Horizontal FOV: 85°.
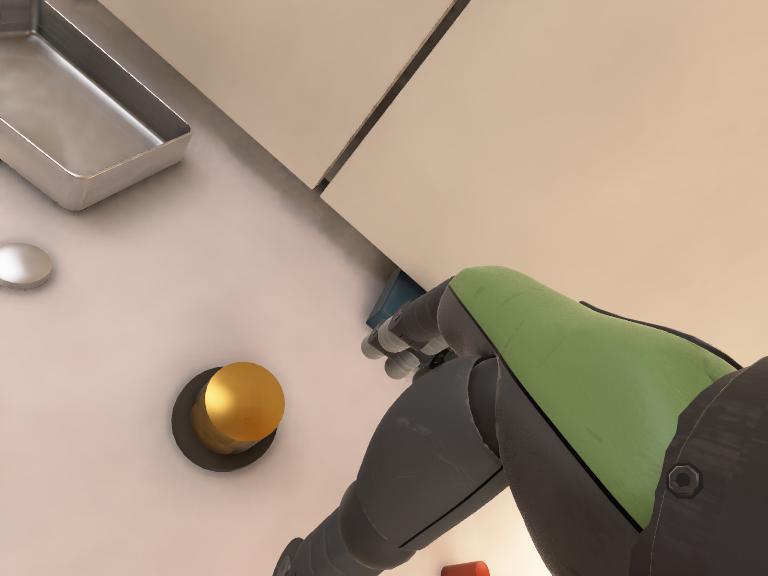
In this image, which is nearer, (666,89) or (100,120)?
(666,89)

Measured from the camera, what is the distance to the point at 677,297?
39.5 cm

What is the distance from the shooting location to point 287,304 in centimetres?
40.1

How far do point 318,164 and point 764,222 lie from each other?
1.291ft

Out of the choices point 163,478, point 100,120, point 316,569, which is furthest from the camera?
point 100,120

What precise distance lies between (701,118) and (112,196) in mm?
468

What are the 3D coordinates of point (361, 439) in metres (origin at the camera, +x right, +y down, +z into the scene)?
(-0.020, 0.135, 0.373)

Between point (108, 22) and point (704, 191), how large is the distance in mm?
609

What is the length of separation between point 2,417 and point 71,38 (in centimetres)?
33.5

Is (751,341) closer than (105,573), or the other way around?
(105,573)

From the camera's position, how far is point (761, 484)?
38 millimetres

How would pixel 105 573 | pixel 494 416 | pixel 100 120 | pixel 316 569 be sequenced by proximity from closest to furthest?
pixel 494 416
pixel 316 569
pixel 105 573
pixel 100 120

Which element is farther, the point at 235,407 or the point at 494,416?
the point at 235,407

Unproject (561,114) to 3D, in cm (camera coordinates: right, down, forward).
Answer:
(14.3, -14.0, 33.7)

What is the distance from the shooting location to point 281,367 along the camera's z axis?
14.23 inches

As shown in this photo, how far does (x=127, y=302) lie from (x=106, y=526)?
14.8cm

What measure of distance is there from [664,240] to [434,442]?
37.7 centimetres

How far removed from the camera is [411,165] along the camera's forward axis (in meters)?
0.401

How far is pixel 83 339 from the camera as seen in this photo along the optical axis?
28.1cm

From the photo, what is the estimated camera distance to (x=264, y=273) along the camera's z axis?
0.404 meters

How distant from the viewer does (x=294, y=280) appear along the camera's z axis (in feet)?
1.388

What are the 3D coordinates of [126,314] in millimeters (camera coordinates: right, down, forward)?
(-189, 19, 306)

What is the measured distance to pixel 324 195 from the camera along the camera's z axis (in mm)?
450
